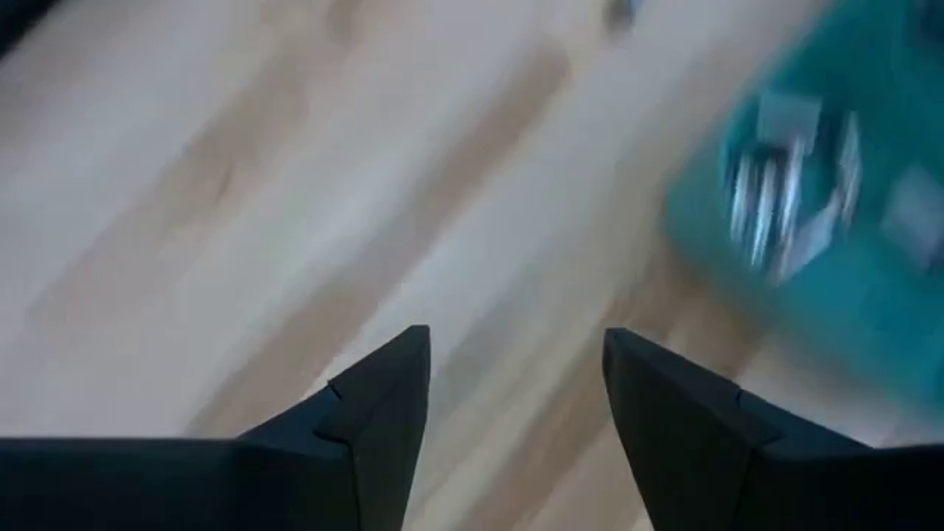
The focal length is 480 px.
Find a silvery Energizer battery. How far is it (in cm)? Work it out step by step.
Position in the image: (912, 221)
Endpoints: (913, 168), (913, 260)
Span in pixels = 260 - 168 = 92 px
Actual span ~ 5.0 cm
Depth = focal length * actual span / span in pixels = 480 * 5.0 / 92 = 26.1 cm
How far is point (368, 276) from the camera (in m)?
0.248
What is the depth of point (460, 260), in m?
0.252
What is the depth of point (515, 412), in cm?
24.9
